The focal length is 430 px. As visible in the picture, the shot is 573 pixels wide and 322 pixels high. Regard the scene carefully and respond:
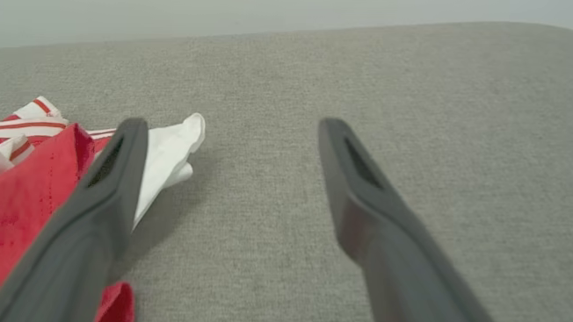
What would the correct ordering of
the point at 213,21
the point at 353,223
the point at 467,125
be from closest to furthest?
the point at 353,223 → the point at 467,125 → the point at 213,21

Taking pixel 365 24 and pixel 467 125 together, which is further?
pixel 365 24

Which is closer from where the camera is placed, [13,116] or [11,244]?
[11,244]

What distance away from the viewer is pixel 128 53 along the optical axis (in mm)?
404

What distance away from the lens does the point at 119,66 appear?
38.1cm

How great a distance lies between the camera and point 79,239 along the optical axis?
73mm

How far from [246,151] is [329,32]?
208 millimetres

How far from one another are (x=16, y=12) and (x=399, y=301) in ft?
2.20

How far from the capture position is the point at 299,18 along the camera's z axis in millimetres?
600

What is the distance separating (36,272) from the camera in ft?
0.22

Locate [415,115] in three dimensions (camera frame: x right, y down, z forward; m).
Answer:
(0.093, -0.034, 0.326)

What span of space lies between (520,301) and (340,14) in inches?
18.31

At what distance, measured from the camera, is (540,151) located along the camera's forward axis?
303 mm

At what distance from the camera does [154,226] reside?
246 millimetres

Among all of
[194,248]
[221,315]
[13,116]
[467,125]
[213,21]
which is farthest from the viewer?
[213,21]

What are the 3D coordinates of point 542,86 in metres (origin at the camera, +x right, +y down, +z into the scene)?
(0.203, -0.061, 0.363)

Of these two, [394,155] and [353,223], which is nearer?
[353,223]

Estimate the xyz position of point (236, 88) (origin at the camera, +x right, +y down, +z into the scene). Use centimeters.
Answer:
(-4.1, -6.0, 34.8)

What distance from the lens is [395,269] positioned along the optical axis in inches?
2.96

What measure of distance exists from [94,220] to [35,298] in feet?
0.06

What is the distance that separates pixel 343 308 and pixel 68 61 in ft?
1.11

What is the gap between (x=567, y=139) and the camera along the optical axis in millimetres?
314

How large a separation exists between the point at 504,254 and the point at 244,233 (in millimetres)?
137
